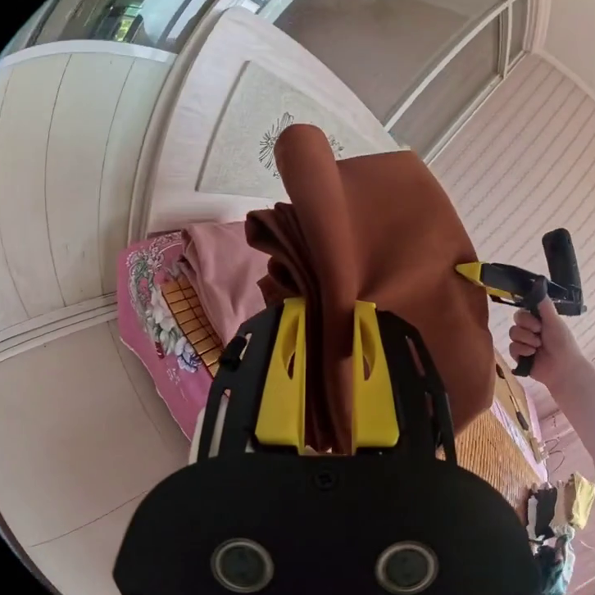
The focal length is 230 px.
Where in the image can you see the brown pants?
(381, 240)

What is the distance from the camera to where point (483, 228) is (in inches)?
60.07

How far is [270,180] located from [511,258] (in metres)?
2.04

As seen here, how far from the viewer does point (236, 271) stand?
0.52 m

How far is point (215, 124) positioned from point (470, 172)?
7.033 feet

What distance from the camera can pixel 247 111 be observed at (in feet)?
1.64

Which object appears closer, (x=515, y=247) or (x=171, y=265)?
(x=171, y=265)

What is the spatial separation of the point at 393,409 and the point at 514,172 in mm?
2461

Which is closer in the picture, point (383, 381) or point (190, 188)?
point (383, 381)

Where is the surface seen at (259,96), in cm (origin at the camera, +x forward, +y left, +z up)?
(48.5, 12.7, 53.8)

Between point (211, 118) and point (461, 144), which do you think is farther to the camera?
point (461, 144)

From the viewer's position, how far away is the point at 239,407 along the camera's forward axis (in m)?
0.07

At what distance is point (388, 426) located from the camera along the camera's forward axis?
0.06 meters

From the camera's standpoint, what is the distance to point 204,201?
639mm

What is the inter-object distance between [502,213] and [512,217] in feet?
0.32

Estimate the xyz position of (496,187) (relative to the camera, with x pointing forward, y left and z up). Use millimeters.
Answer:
(1378, -1692, 993)

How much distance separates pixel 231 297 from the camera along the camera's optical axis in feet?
1.54

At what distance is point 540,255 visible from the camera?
3.963 ft
